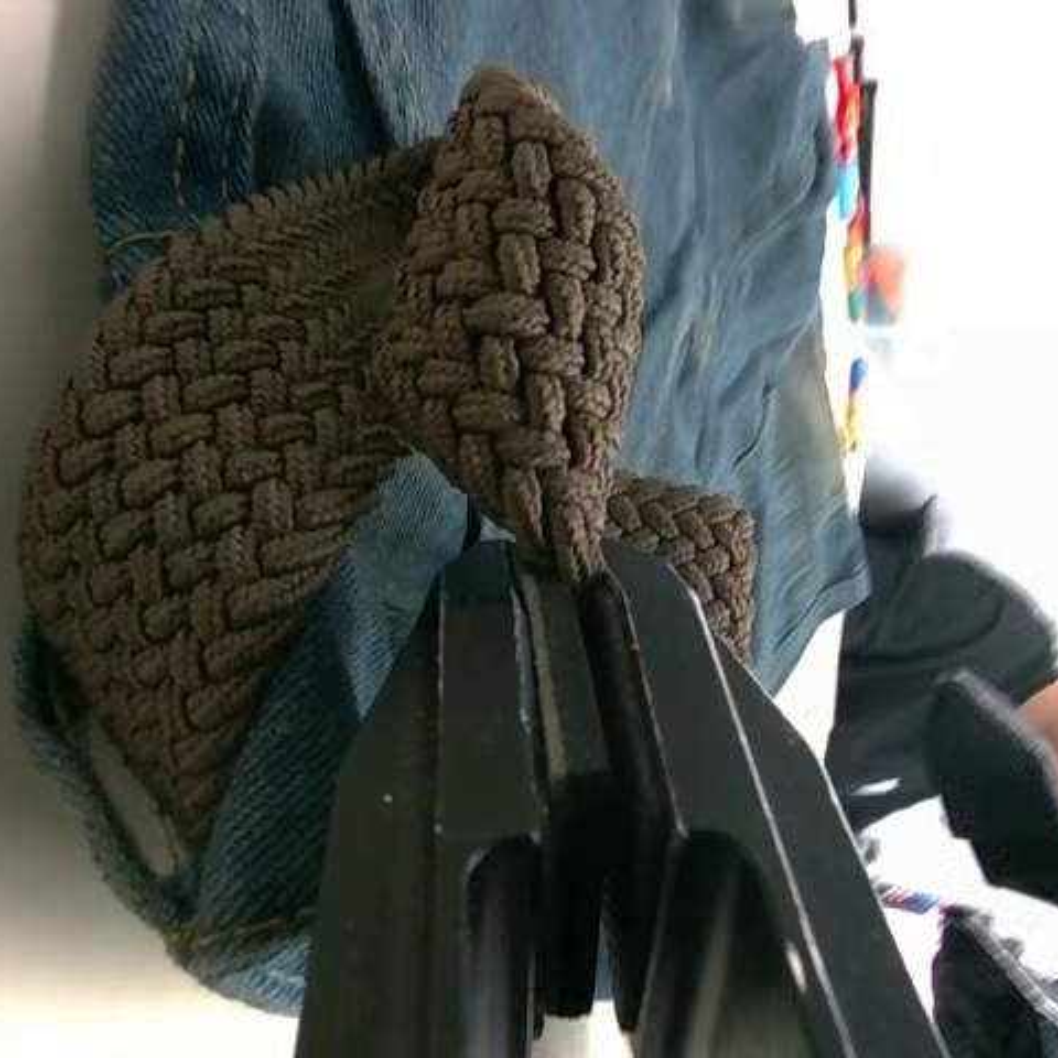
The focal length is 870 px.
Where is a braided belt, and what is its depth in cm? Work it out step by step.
Position in the image: (435, 298)
Opposite edges: (24, 590), (639, 352)
Apparent size = √((639 - 24)² + (590 - 352)²) = 659 px
Real size ≈ 6.3 cm
Depth = focal length · real size / apparent size = 870 · 6.3 / 659 = 8.3 cm
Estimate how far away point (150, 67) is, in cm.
9.3
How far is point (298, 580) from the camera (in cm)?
8.2
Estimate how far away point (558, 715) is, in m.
0.07
